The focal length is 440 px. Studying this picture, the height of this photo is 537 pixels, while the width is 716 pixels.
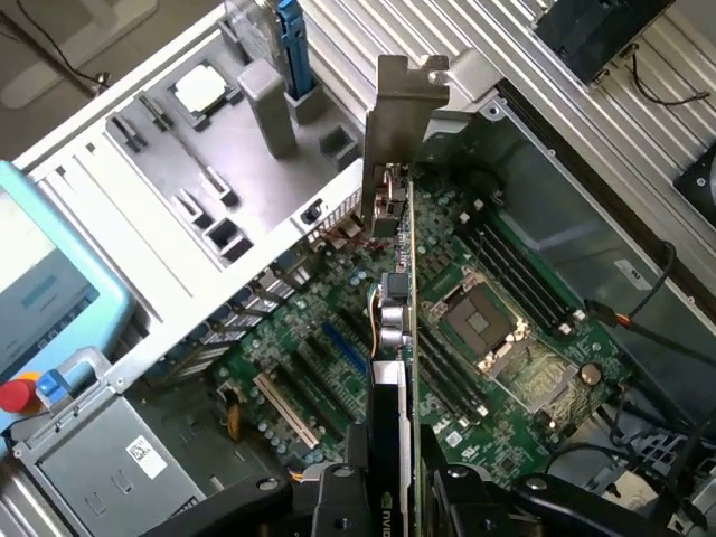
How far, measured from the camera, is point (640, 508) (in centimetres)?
34.4

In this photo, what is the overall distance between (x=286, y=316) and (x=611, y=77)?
0.454 meters

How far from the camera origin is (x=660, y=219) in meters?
0.482

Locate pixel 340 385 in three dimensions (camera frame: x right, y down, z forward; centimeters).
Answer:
(-1.6, 10.9, 43.1)

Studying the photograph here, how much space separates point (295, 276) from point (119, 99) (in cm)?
31.2

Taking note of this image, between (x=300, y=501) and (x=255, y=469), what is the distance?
1.023ft

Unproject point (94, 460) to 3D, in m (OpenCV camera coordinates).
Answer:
(-0.168, 0.120, 0.279)

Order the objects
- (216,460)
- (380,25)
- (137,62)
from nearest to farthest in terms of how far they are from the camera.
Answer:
1. (216,460)
2. (380,25)
3. (137,62)

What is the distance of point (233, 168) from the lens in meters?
0.472

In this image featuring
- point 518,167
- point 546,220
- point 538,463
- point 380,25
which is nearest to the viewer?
point 518,167

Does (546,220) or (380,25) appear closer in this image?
(546,220)

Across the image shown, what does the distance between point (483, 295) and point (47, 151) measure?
49.2 centimetres

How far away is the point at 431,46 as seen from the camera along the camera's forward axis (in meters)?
0.501

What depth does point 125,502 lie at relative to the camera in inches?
10.88

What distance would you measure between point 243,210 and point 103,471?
0.273 m

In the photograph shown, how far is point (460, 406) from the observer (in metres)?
0.428

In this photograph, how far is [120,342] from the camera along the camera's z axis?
45.1cm

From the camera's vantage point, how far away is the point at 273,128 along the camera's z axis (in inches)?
16.07

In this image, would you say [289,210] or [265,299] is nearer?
[265,299]

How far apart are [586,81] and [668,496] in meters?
0.413

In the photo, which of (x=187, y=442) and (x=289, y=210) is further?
(x=289, y=210)

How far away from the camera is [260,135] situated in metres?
0.477

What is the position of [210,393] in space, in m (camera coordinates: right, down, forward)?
(-0.138, 0.113, 0.415)
